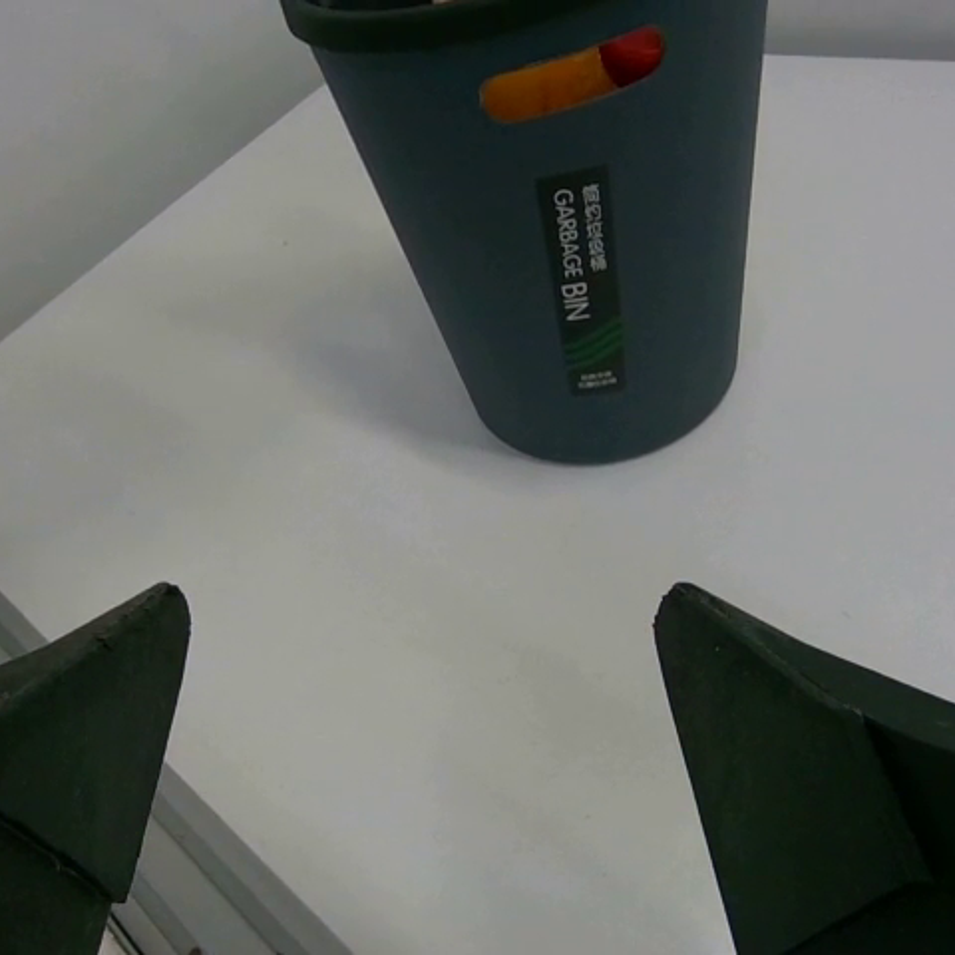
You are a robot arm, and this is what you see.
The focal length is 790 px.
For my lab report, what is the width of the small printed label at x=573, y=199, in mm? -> 25 mm
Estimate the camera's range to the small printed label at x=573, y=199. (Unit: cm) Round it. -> 29 cm
